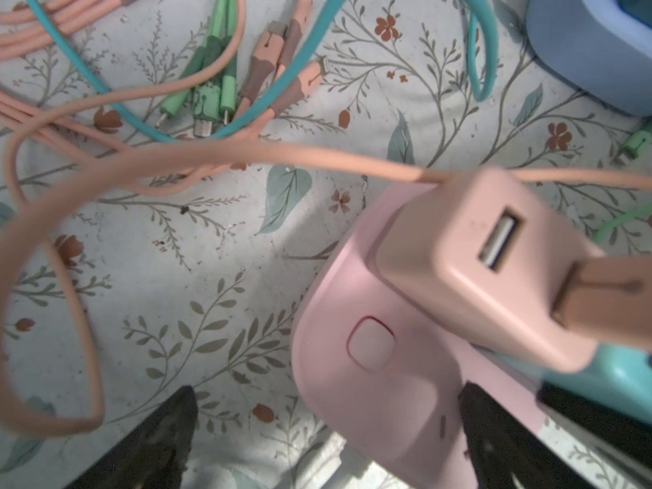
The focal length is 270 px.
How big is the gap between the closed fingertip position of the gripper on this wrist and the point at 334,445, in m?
0.04

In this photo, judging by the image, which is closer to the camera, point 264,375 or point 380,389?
point 380,389

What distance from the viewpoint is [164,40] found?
0.406ft

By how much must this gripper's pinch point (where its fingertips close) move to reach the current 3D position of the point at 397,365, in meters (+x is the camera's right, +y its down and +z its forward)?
(0.025, -0.011, 0.002)

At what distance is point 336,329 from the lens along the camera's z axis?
9.5cm

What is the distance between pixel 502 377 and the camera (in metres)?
0.10

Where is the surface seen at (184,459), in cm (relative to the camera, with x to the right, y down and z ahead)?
(-4.5, 6.4, 8.8)

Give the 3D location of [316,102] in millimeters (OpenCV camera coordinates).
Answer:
(-5, -63, 131)

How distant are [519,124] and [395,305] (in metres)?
0.12

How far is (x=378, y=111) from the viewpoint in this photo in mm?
135

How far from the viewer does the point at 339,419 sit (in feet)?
0.30

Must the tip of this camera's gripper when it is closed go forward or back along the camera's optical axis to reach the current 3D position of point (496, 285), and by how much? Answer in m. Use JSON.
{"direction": "back", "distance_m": 0.041}

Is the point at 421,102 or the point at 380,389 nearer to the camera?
the point at 380,389

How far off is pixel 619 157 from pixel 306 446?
21.1 centimetres

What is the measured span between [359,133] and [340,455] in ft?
0.45

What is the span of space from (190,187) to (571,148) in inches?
7.70

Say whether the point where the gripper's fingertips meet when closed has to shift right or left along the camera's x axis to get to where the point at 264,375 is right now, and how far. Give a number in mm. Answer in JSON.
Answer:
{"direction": "left", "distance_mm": 26}

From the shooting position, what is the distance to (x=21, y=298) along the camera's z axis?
0.11 metres

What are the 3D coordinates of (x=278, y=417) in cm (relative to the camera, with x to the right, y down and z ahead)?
(-2.0, 6.9, 11.9)

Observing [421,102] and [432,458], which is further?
[421,102]

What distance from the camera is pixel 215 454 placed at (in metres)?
0.12

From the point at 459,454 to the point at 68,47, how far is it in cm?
21.1

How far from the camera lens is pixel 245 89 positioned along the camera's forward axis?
122 millimetres

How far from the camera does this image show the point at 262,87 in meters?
0.13

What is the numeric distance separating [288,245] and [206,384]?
0.210 ft
